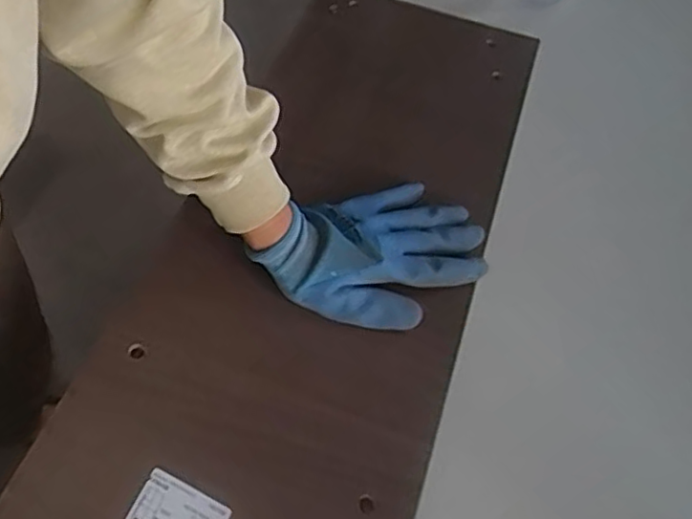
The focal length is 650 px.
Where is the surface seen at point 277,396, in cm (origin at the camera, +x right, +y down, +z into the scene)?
(-5.3, 10.1, 49.0)

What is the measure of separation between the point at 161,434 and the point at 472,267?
0.907 feet

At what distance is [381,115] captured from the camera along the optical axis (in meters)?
0.679

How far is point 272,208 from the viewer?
0.474 m

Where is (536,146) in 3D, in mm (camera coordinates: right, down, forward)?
(322, -199, 1178)

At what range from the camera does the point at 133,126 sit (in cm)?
42.4

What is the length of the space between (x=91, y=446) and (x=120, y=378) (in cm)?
5.3

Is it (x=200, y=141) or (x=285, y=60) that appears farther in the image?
(x=285, y=60)

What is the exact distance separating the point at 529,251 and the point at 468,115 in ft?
2.034

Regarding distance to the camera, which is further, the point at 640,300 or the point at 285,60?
the point at 640,300

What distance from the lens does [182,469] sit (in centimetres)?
44.8

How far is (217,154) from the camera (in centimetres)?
43.5

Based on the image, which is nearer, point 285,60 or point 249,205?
point 249,205

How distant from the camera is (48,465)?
434 mm

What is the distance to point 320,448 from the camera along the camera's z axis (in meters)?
0.475

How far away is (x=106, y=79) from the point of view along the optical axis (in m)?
0.389

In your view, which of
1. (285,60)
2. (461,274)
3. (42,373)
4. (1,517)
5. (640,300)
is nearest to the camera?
(1,517)

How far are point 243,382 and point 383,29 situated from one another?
0.462 m

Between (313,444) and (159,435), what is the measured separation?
0.362 feet

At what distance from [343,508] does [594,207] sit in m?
0.843

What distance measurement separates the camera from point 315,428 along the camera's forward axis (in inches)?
18.95

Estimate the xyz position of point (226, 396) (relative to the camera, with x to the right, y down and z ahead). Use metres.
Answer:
(-0.090, 0.100, 0.481)

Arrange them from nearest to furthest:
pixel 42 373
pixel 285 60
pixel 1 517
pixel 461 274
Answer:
1. pixel 1 517
2. pixel 461 274
3. pixel 285 60
4. pixel 42 373
